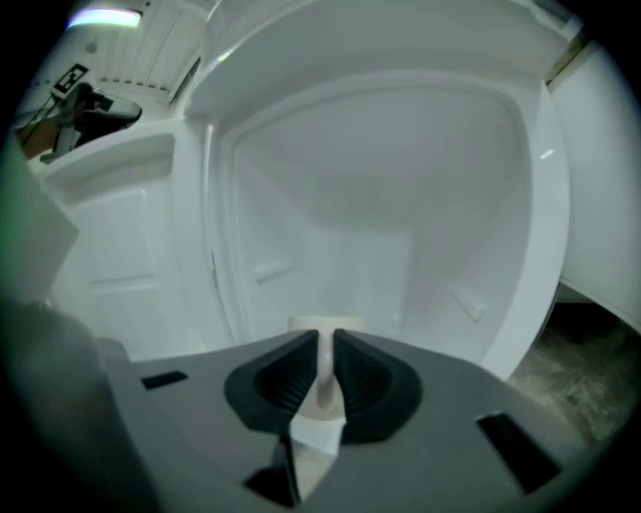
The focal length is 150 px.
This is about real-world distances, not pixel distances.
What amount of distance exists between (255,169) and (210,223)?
7.8cm

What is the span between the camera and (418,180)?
19.0 cm

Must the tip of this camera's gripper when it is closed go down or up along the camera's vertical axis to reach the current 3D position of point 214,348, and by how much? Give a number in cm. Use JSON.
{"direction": "down", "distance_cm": 7.0}

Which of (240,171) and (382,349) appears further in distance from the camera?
(240,171)

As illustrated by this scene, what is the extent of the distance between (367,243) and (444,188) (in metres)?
0.14

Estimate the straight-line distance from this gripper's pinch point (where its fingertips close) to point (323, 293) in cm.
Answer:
19.6

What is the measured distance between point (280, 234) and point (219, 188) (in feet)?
0.32

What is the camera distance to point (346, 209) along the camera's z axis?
24.9 centimetres

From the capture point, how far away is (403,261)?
0.741 ft

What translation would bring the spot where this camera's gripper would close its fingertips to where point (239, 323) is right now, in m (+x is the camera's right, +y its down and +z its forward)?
(-0.099, 0.031, 0.059)

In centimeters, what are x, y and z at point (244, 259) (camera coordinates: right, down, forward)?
(-9.0, 0.4, 15.7)

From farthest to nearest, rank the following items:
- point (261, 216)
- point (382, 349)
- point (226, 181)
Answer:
1. point (261, 216)
2. point (226, 181)
3. point (382, 349)

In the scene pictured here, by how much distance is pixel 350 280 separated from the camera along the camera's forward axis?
27.3 centimetres

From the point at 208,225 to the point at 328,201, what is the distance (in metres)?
0.19

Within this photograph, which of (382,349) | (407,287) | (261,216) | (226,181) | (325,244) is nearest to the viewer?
(382,349)

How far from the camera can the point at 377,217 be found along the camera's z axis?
231 mm

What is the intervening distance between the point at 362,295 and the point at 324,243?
0.385ft

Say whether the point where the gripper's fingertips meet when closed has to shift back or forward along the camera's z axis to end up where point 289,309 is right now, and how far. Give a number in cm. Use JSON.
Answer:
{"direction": "forward", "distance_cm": 12.9}

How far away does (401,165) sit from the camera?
183 mm

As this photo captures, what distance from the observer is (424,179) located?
0.604ft

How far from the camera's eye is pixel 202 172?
0.11 m

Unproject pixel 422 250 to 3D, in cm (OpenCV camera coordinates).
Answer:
(14.6, -0.7, 20.6)

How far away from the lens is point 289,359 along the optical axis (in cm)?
6.7

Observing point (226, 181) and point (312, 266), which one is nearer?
point (226, 181)

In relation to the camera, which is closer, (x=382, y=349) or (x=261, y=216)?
(x=382, y=349)

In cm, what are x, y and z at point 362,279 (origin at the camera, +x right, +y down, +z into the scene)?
(6.6, 4.1, 26.3)

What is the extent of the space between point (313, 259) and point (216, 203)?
0.609 feet
